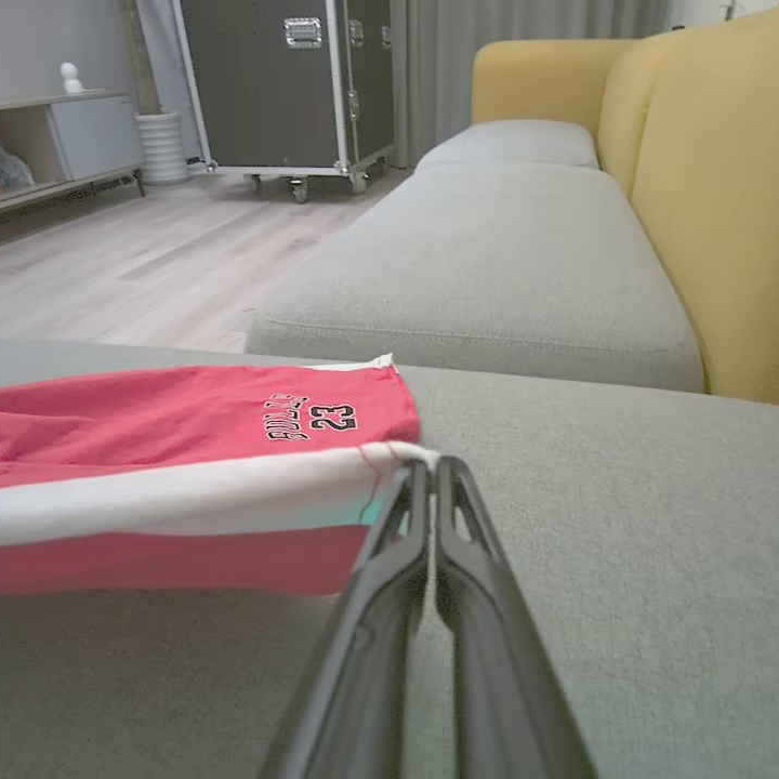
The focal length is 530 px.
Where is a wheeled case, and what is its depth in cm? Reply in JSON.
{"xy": [288, 57], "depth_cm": 224.9}
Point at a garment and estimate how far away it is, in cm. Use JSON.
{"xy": [182, 447], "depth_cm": 32.8}
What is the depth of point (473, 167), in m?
1.294
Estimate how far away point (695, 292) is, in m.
0.696
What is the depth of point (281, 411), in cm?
36.4
